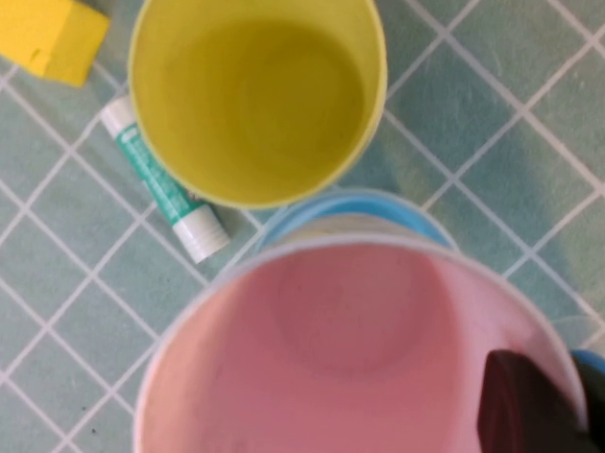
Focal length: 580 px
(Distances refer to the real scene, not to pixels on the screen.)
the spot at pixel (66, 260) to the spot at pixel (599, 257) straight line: 27 cm
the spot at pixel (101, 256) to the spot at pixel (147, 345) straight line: 5 cm
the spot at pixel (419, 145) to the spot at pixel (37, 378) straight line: 24 cm
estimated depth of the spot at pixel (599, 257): 27 cm
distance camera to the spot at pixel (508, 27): 26 cm
